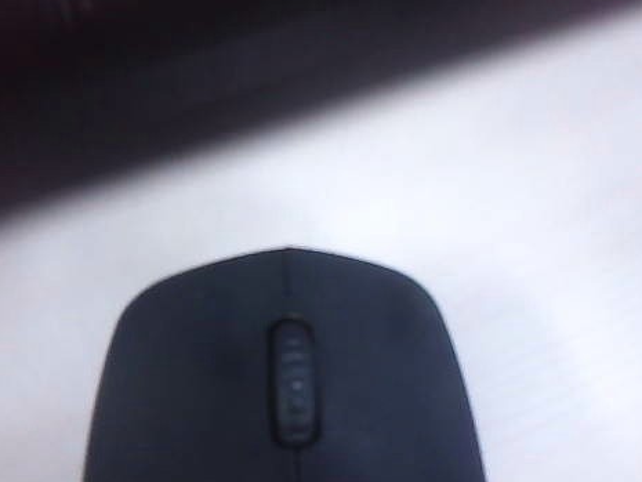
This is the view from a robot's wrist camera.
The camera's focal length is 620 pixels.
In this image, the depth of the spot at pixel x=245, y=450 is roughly 8.0 centimetres.
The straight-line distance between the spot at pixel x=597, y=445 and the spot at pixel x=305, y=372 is 8.9 centimetres.
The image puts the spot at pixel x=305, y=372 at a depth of 8.5 centimetres.
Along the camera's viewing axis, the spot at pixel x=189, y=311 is 9.5 centimetres out.
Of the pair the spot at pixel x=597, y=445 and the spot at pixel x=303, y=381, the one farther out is the spot at pixel x=597, y=445.
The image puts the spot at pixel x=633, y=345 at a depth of 14.3 centimetres.
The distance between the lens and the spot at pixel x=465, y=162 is 14.6 centimetres.
